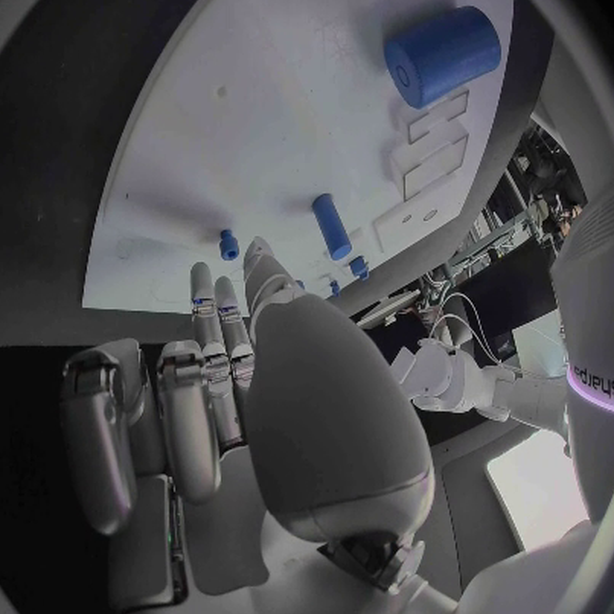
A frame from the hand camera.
Relative to the camera, point (409, 119) sits at a depth of 11.1 centimetres.
The estimated depth of the board near (287, 125) from the camera is 9.0 centimetres.
Point (262, 185) sits deeper in the scene than point (165, 172), by 3.7 centimetres.
Going straight from the board near (287, 125) to point (369, 232) covers 17.3 centimetres.
